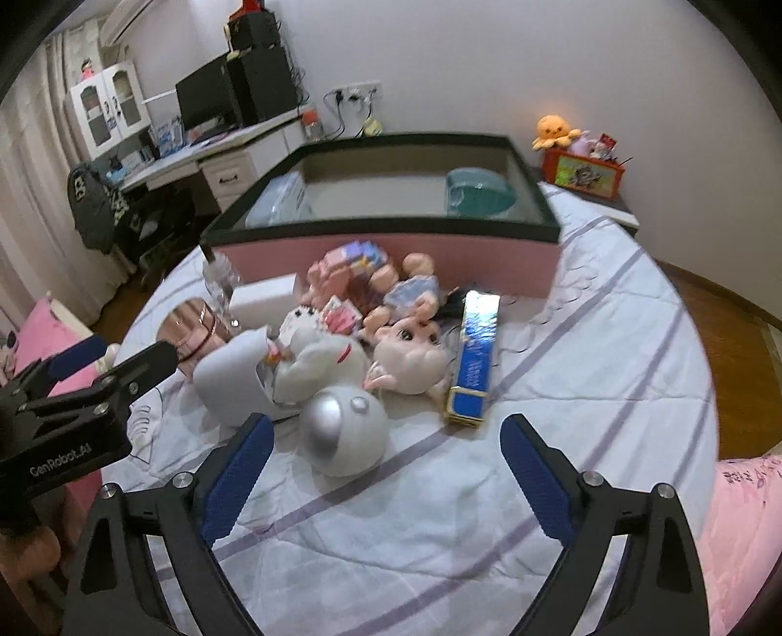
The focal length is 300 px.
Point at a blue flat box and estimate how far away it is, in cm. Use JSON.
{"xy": [477, 352], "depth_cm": 15.8}
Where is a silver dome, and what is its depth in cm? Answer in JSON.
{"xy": [342, 431], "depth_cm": 11.8}
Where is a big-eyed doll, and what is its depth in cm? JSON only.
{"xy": [411, 352], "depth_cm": 14.8}
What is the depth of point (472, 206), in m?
0.211
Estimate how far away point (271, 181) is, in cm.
25.0
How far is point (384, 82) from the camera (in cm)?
99.3
